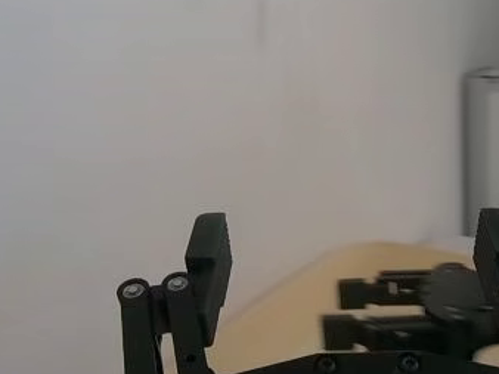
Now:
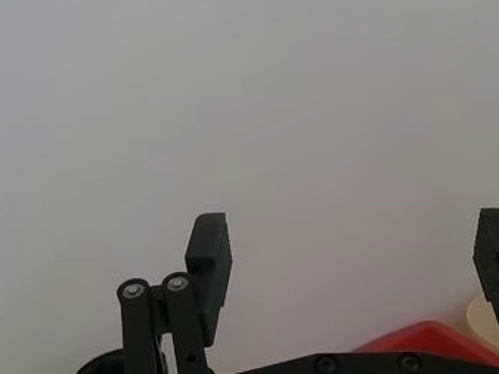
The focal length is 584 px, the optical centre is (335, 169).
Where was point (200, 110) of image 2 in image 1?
out of view
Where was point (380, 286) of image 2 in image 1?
out of view
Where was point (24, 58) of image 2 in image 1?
out of view
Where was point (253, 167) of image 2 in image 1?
out of view
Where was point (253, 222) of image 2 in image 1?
out of view
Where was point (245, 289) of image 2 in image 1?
out of view
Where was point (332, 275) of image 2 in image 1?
out of view
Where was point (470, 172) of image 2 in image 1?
[119, 236]
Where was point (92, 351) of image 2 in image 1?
out of view
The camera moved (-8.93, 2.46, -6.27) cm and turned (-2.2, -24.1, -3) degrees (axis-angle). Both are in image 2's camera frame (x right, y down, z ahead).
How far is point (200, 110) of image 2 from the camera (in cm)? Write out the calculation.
Same point in image 1: out of view, so can't triangulate
Depth ≈ 36.2 cm
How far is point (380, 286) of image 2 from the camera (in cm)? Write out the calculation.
Same point in image 1: out of view, so can't triangulate
Depth ≈ 48.0 cm
